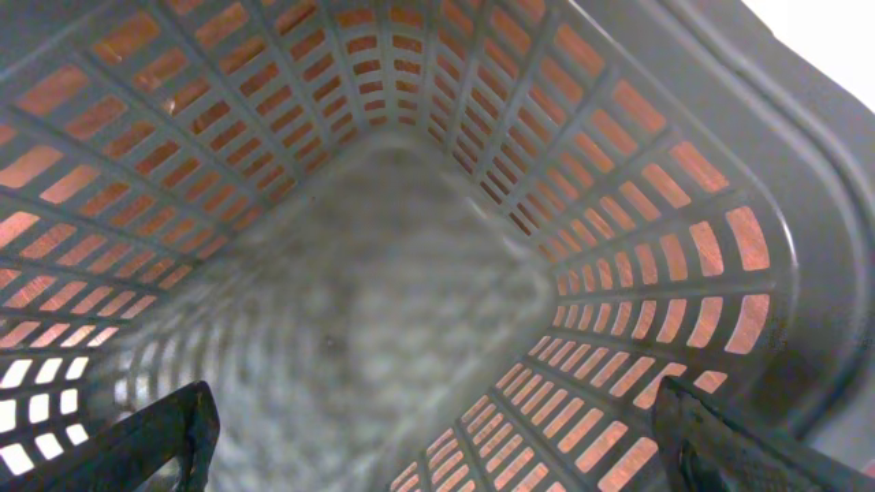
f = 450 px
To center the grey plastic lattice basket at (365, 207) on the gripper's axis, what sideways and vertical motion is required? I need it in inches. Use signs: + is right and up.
(-2.6, -2.7)
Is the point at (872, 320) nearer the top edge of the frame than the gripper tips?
yes
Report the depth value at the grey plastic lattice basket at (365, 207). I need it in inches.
15.5
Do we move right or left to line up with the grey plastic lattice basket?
left
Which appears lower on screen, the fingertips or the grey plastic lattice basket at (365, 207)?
the fingertips
